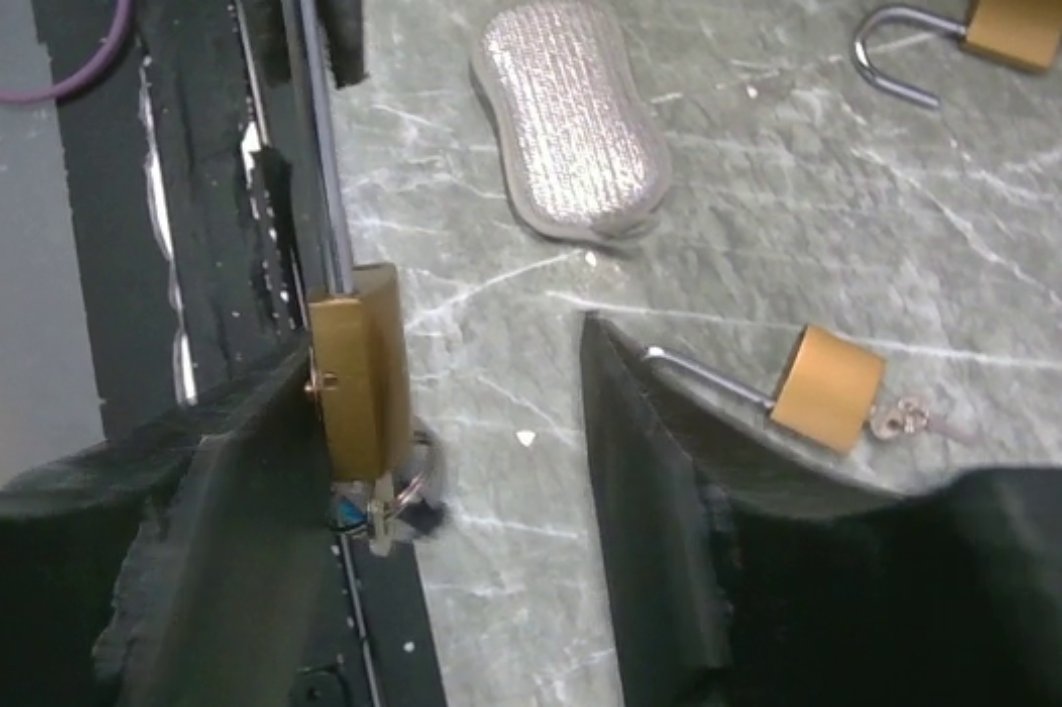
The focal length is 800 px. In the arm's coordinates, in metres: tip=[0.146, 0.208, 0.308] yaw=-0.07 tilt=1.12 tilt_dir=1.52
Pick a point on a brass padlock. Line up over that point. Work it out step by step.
Brass padlock: at (358, 368)
Going straight down, the gripper lands at: (503, 407)
Error right in the picture ≈ -0.011 m
Error up in the picture ≈ -0.009 m (measured parallel to the ground, though from here the point appears above the landing spot)
Picture right, in the arm's axes = (cos(yaw), sin(yaw)) = (cos(-0.07), sin(-0.07)) = (0.998, -0.070)
Picture up, in the arm's axes = (-sin(yaw), cos(yaw)) = (0.070, 0.998)
Move = error right * picture right + error up * picture up = -0.011 * (0.998, -0.070) + (-0.009) * (0.070, 0.998) = (-0.012, -0.008) m
Goal = tip + move = (0.146, 0.208) + (-0.012, -0.008) = (0.134, 0.200) m
Length of the move = sqrt((-0.012)^2 + (-0.008)^2) = 0.014 m
Lined up to begin with (within 0.02 m)? 0.014 < 0.02, so yes
